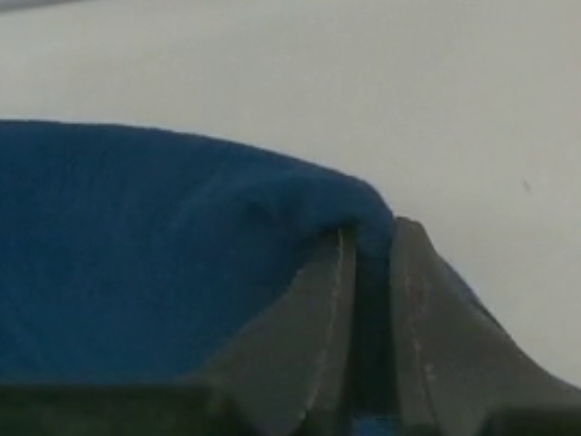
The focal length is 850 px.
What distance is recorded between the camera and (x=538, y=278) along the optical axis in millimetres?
625

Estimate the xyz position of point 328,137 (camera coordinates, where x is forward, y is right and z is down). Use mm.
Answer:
(763, 35, -73)

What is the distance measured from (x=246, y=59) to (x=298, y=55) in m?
0.056

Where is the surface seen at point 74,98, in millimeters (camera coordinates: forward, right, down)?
(906, -224, -126)

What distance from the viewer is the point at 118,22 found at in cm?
94.9

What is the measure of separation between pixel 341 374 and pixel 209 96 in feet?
2.536

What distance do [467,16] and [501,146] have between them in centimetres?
15.9

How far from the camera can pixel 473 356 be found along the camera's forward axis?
0.087m

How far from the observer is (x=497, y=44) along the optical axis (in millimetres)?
753

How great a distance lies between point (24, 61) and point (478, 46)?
514mm

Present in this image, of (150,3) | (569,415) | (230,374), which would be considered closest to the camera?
(569,415)

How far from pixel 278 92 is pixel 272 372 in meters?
0.740

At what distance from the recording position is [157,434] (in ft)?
0.113

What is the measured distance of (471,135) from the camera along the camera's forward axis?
0.712m

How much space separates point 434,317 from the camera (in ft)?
0.325

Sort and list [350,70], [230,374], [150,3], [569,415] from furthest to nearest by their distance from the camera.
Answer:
[150,3] → [350,70] → [230,374] → [569,415]

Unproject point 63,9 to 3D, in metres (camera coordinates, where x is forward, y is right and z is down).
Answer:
(0.998, -0.262, -0.243)

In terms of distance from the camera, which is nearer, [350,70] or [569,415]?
[569,415]

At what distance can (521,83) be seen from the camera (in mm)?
723

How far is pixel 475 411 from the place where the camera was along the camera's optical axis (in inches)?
2.81

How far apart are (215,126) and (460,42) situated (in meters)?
0.246

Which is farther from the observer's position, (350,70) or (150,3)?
(150,3)
